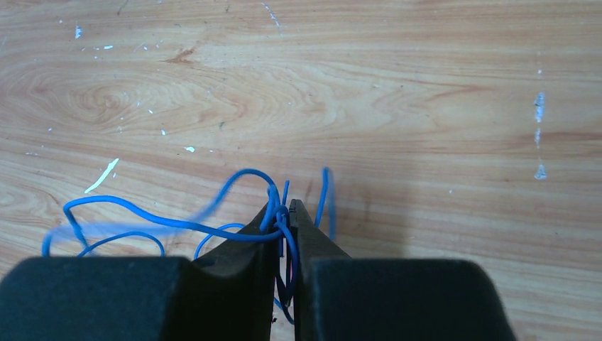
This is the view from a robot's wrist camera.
closer one? the point at (334, 229) / the point at (62, 69) -> point at (334, 229)
How far back from the lens is the point at (157, 195)? I need it in cm. -> 19.4
depth of the point at (279, 75)
I need it in cm. -> 18.9
Tell me if the point at (397, 19) is nearer to the camera than 8.9 cm. -> no
